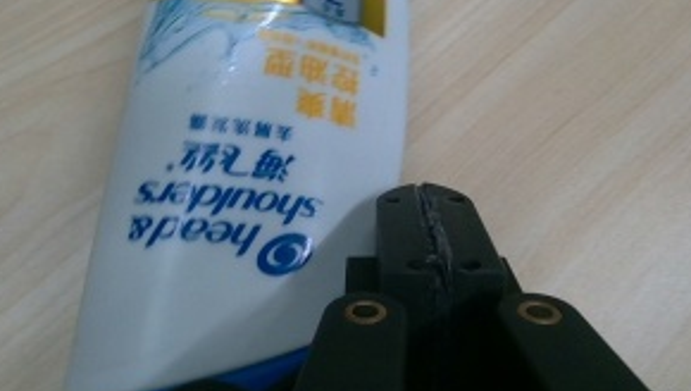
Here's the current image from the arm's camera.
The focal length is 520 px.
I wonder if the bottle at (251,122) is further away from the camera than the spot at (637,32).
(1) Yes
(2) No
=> (2) No
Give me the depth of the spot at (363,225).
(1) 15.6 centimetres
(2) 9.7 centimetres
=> (2) 9.7 centimetres
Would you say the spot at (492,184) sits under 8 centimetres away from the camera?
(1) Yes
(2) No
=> (2) No
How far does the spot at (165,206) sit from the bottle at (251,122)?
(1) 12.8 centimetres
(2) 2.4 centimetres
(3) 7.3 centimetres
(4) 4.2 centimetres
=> (2) 2.4 centimetres
